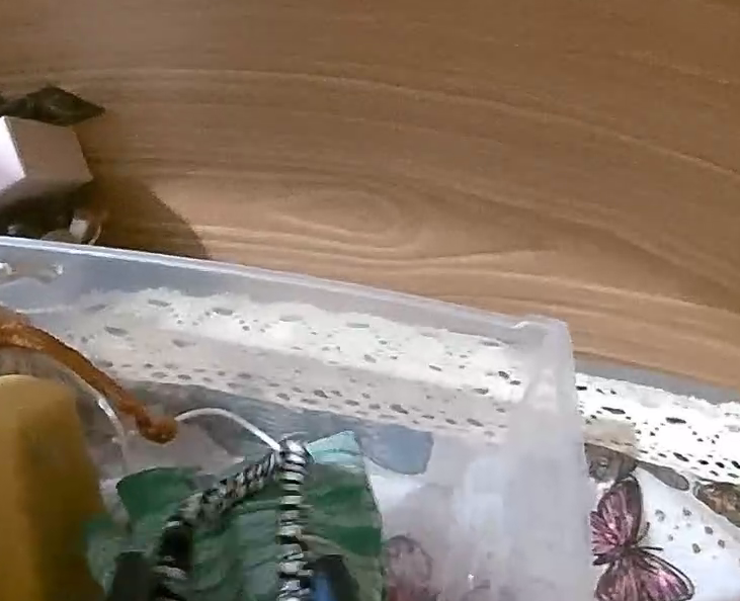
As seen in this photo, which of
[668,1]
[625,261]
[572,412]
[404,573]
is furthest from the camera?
[625,261]

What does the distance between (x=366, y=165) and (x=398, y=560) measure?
0.20m

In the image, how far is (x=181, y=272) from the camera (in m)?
0.20

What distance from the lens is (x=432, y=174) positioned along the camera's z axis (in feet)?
1.03

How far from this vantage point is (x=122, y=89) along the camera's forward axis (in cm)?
29.7

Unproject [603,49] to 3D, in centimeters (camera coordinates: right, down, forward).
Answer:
(11.8, -12.5, 27.4)

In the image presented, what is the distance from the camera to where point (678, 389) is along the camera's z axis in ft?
1.04

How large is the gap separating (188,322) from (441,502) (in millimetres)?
138

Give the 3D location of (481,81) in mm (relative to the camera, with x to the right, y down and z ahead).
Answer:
(57, -107, 289)

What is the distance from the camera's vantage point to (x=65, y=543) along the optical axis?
0.446ft

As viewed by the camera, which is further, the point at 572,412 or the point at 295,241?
the point at 295,241

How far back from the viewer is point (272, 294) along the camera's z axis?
19.9 centimetres

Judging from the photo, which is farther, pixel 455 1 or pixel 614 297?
pixel 614 297

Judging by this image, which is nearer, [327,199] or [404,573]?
[404,573]

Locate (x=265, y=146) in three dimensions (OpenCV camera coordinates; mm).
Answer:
(-50, -80, 311)

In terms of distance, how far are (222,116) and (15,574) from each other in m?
0.24

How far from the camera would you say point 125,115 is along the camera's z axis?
0.30 m

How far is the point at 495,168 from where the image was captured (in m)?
0.31

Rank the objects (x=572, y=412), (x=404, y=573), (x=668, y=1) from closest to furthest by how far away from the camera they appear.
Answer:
(x=572, y=412) → (x=404, y=573) → (x=668, y=1)

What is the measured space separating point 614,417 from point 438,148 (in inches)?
5.92

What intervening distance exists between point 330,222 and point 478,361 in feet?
0.36

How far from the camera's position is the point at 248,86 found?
0.30 m

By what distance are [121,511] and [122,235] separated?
22.1 cm
